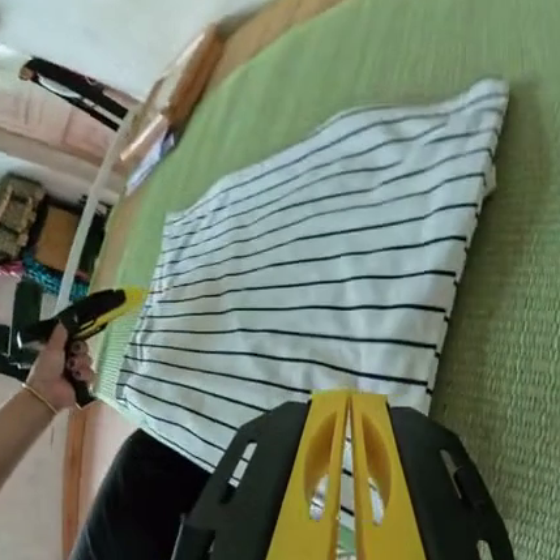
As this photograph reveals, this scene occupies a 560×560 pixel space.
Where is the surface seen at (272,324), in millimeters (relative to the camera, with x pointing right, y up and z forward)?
(-7, -38, 321)

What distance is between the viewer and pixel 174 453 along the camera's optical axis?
16.95 inches

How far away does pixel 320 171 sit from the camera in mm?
370

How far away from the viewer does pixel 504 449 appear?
153mm

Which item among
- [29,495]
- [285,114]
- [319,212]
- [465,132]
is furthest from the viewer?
[29,495]

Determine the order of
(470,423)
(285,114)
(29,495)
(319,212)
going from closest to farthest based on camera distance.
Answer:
1. (470,423)
2. (319,212)
3. (285,114)
4. (29,495)

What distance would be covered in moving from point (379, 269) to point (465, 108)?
0.150 m

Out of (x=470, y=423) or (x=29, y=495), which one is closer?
(x=470, y=423)

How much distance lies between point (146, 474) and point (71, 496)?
9.846 ft

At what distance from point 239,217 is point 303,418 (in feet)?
1.269

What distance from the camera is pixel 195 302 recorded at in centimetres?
46.5

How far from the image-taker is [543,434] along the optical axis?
142 millimetres

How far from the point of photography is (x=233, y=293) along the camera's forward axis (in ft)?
1.308

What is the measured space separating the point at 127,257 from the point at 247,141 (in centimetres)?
46.2

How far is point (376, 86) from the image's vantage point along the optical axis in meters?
0.377

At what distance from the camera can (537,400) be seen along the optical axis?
0.152m

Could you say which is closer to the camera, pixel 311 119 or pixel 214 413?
pixel 214 413

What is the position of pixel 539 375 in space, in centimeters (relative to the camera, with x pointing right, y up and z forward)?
(13.5, -4.2, 15.7)

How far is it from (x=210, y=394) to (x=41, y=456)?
307.5 centimetres

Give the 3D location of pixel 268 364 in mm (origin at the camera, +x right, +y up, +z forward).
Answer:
(-11, -68, 299)

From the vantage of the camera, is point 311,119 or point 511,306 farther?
point 311,119

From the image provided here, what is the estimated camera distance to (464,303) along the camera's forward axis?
0.686 feet

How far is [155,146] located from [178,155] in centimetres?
15.2
